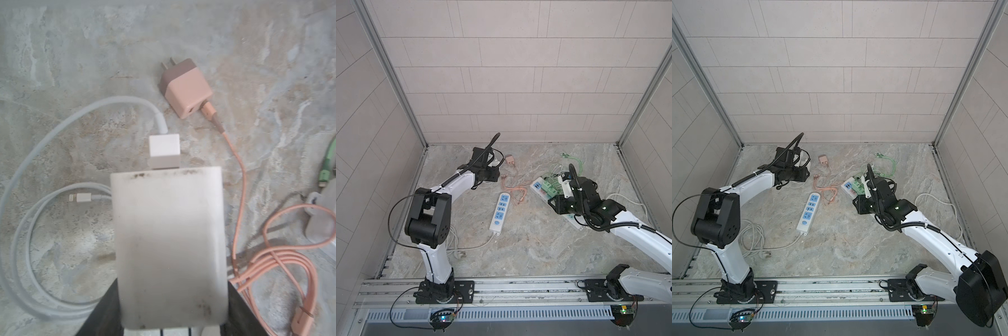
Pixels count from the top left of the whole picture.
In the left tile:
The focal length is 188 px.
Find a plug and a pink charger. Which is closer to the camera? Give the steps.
Plug: at (165, 147), depth ≈ 8.2 cm
Pink charger: at (185, 90), depth ≈ 19.9 cm
Comparison: 8.2 < 19.9
Answer: plug
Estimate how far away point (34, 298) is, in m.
0.16
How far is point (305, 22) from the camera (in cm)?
29.2
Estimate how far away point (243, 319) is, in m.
0.06
